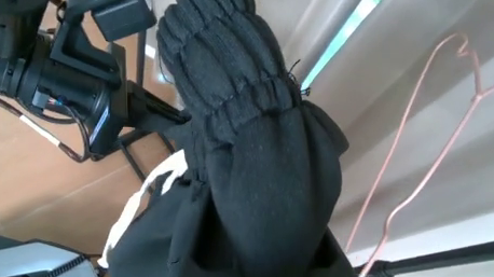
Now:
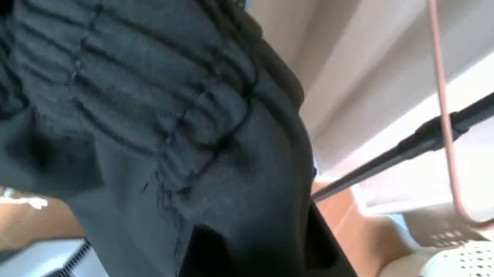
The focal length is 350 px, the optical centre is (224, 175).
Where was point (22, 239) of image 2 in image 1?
[20, 234]
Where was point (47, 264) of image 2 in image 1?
[39, 264]
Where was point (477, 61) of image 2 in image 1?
[423, 230]
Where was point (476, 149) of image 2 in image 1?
out of view
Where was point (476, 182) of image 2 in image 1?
out of view
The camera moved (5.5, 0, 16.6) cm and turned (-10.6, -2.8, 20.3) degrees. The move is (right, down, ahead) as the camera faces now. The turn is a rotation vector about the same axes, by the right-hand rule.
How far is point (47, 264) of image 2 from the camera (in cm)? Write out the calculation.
Match in image 1: (39, 264)
Lens distortion: small
With the camera's turn undone = (39, 264) rotated by (10.6, 2.8, -20.3) degrees = (96, 249)
Shift in x = 96 - 47 = 49 px
Pixels from centre = 96 - 224 = -128 px
Depth = (focal length · move right - pixels from centre · move ahead) / shift = (350 · 5.5 - (-128) · 16.6) / 49 = (1925 - (-2124.8)) / 49 = 4049.8 / 49 = 82.6 cm
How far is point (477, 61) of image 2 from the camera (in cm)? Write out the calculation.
Match in image 1: (423, 230)
Lens distortion: small
With the camera's turn undone = (423, 230) rotated by (10.6, 2.8, -20.3) degrees = (443, 89)
Shift in x = 443 - 477 = -34 px
Pixels from centre = 443 - 224 = 219 px
Depth = (focal length · move right - pixels from centre · move ahead) / shift = (350 · 5.5 - 219 · 16.6) / (-34) = (1925 - 3635.4) / (-34) = -1710.4 / (-34) = 50.3 cm
